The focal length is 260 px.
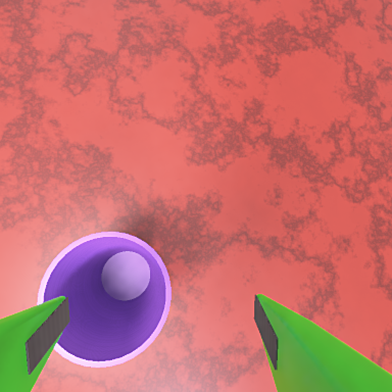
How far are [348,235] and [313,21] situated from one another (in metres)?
0.303

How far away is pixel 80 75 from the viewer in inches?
11.80

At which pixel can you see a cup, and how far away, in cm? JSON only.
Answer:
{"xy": [108, 297], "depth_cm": 25.1}

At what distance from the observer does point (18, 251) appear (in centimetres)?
25.6

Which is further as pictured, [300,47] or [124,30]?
[300,47]

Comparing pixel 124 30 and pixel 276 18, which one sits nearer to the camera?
pixel 124 30

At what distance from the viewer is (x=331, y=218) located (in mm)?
316

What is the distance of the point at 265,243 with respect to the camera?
0.297 m

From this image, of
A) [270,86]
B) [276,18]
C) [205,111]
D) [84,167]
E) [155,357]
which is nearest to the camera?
[155,357]

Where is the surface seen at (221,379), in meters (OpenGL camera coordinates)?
(0.026, -0.187, -0.263)

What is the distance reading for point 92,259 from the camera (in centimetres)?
21.4

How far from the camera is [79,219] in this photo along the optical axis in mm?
270

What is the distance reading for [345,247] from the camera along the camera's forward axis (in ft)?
1.023

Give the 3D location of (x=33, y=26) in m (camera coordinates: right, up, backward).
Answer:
(-0.192, 0.200, -0.302)

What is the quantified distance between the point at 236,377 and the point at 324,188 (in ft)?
0.776

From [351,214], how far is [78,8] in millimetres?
423

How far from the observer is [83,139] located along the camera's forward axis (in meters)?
0.286

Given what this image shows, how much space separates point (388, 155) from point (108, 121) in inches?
14.32
